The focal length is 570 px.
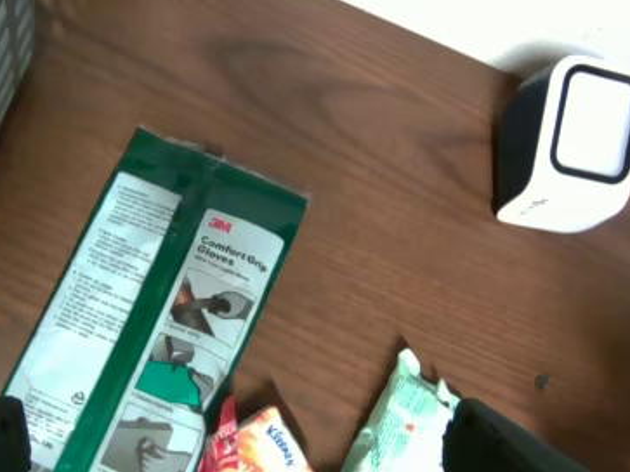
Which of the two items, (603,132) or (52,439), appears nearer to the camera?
(52,439)

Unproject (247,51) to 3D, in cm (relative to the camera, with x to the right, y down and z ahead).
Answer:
(-5.7, -15.4, 46.3)

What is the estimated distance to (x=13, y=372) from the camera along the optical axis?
33.9cm

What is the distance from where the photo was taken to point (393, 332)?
1.459ft

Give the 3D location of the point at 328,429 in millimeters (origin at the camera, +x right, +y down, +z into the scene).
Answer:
(8, 138, 408)

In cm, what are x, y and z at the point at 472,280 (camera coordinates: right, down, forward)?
(12.6, 3.6, 48.1)

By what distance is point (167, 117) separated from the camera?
424 mm

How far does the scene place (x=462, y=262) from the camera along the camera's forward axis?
48.2cm

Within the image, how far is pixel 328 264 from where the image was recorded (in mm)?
440

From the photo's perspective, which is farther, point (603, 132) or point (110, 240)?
point (603, 132)

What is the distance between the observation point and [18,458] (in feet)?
0.293

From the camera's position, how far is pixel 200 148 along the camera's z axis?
1.399ft

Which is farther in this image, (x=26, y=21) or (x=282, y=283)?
(x=282, y=283)

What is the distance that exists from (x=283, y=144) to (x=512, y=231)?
21.1 centimetres

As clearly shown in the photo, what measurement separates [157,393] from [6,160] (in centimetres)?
19.6

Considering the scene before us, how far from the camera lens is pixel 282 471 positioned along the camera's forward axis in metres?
0.359

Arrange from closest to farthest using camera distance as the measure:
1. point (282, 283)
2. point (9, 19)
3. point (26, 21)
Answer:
point (9, 19)
point (26, 21)
point (282, 283)

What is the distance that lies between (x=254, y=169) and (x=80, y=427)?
22.3 cm

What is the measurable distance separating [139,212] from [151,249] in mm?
29

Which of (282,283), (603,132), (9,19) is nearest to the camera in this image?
(9,19)

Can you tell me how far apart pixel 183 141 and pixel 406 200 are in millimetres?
189

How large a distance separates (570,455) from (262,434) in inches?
10.20

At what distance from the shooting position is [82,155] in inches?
15.44
